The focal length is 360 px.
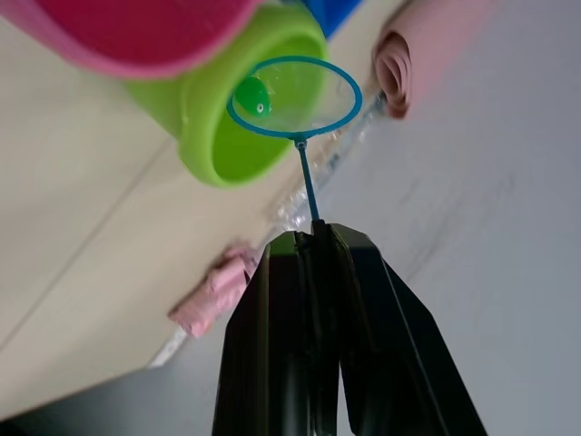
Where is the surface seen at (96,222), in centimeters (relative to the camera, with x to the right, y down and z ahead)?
(-15.6, 0.6, 28.4)

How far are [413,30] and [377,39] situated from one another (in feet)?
0.164

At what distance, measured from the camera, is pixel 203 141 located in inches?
6.88

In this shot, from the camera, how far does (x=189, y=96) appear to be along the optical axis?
0.168 m

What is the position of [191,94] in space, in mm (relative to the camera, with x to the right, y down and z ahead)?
(-47, -57, 167)

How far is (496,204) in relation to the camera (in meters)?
0.619

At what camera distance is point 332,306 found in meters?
0.069

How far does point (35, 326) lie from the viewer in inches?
12.34

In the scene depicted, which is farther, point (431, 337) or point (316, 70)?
point (316, 70)

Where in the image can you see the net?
[293,96]

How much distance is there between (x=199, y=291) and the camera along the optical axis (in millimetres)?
568

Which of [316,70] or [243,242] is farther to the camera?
[243,242]

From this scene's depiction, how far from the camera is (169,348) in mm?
684

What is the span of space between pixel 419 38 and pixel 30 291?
1.779ft

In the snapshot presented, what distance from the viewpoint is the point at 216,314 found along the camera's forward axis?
0.569 meters

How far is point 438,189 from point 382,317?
0.638 meters

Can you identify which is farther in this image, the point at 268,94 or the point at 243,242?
the point at 243,242

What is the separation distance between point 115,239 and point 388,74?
46.1 cm
